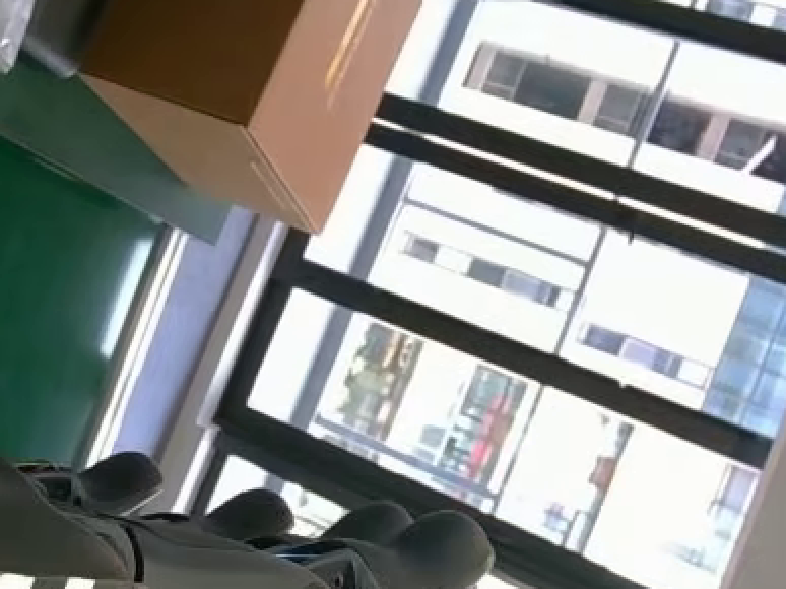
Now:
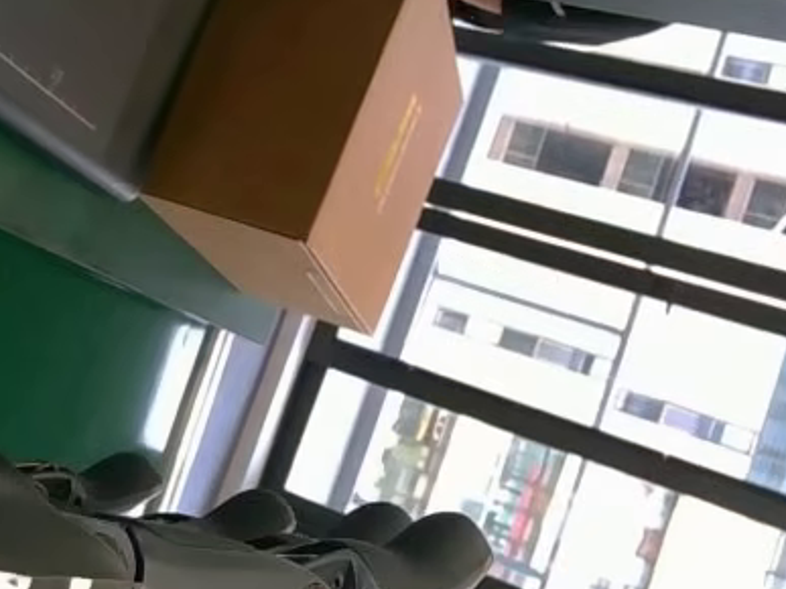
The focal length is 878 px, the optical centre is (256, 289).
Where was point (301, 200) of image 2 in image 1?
[244, 83]
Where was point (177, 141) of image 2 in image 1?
[120, 19]
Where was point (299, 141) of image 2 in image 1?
[244, 22]
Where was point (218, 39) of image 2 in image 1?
out of view
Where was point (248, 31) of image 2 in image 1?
out of view
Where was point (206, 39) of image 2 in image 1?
out of view
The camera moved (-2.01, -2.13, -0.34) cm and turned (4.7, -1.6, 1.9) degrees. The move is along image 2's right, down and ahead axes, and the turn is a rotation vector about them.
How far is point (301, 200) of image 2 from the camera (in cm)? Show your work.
Same point in image 1: (244, 83)
Lens distortion: small
Without the rotation = (244, 83) rotated by (-4.7, 1.6, -1.9) degrees = (263, 158)
Shift in y = 158 - 200 = -42 px
Pixels from centre = 158 - 289 = -131 px
Depth = (focal length * move down - pixels from centre * move ahead) / shift = (878 * (-2.13) - (-131) * (-0.34)) / (-42) = (-1870.14 - 44.54) / (-42) = -1914.68 / (-42) = 45.6 cm
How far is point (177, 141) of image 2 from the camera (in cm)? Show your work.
Same point in image 1: (120, 19)
Lens distortion: small
Without the rotation = (120, 19) rotated by (-4.7, 1.6, -1.9) degrees = (140, 101)
Shift in y = 101 - 141 = -40 px
Pixels from centre = 101 - 289 = -188 px
Depth = (focal length * move down - pixels from centre * move ahead) / shift = (878 * (-2.13) - (-188) * (-0.34)) / (-40) = (-1870.14 - 63.92) / (-40) = -1934.06 / (-40) = 48.4 cm
